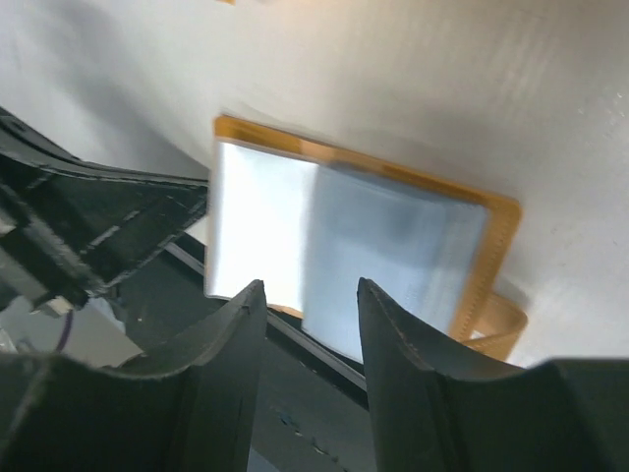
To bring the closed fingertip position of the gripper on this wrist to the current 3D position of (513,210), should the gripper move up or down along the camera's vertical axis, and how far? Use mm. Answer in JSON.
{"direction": "up", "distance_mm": 28}

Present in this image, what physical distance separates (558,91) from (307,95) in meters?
0.10

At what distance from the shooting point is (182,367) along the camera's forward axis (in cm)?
6.6

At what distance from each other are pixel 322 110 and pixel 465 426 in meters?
0.16

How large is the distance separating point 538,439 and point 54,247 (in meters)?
0.22

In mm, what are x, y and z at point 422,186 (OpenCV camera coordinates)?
(47, -23, 171)

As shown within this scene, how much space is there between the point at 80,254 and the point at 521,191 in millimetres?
209

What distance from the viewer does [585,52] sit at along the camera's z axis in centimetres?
12.9

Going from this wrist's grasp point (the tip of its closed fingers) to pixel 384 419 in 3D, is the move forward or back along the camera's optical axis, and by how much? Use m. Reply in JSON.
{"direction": "back", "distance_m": 0.053}

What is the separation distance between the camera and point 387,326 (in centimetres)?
9.5

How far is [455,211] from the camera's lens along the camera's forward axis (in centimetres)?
16.4

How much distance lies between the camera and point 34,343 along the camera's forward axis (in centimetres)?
54.9

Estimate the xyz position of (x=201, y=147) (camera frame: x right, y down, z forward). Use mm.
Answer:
(-69, -54, 233)

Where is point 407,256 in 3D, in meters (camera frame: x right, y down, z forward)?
(0.043, 0.009, 0.179)

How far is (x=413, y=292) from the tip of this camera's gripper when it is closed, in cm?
6.0

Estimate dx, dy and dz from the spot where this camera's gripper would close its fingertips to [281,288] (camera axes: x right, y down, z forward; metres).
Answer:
(-0.019, 0.013, 0.084)

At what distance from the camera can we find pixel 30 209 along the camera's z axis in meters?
0.18

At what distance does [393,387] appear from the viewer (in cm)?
8.6

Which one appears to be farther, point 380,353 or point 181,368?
point 380,353

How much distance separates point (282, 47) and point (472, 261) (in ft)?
0.43

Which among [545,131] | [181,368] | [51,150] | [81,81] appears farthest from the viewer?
[81,81]

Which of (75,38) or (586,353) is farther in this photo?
(75,38)

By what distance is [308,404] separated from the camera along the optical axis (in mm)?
264

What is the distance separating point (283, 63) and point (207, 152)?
0.248ft

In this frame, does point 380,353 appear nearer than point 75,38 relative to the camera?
Yes

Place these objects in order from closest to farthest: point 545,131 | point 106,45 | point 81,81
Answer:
point 545,131, point 106,45, point 81,81

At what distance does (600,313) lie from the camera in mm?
154
